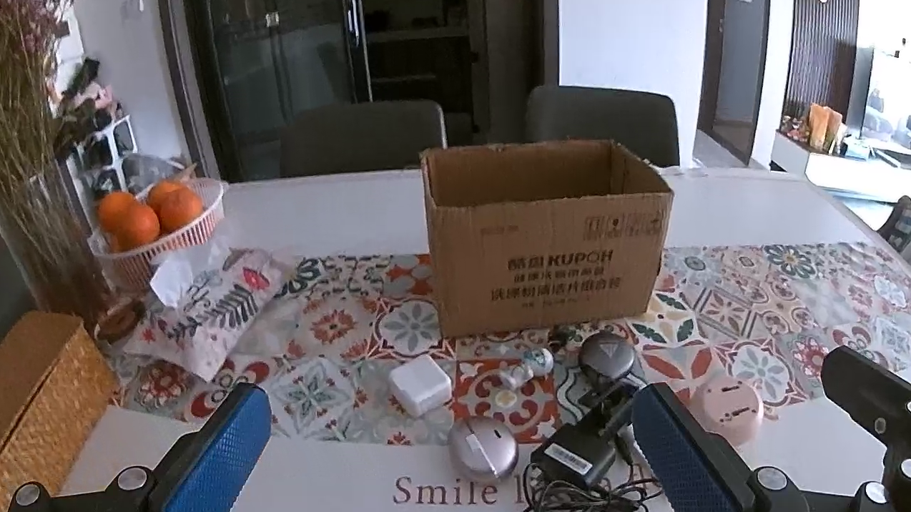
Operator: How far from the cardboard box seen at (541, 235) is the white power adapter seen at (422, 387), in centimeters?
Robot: ~17.0 cm
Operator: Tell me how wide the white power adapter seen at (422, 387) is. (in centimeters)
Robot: ~4.8 cm
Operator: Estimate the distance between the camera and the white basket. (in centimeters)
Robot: ~52.1 cm
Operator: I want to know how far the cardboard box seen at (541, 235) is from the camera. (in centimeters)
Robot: ~38.8 cm
